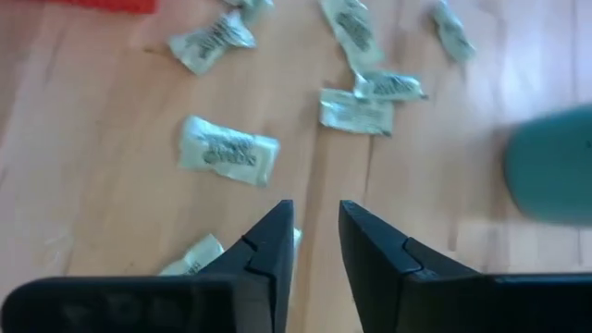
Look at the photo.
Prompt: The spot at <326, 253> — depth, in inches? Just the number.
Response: 8.2

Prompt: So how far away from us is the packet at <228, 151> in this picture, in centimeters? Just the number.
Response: 19.3

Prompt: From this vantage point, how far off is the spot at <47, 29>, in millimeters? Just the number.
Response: 175

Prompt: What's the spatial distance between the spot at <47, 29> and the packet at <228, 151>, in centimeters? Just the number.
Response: 12.6

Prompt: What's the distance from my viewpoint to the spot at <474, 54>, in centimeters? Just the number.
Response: 26.4

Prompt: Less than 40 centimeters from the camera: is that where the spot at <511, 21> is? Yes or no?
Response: yes

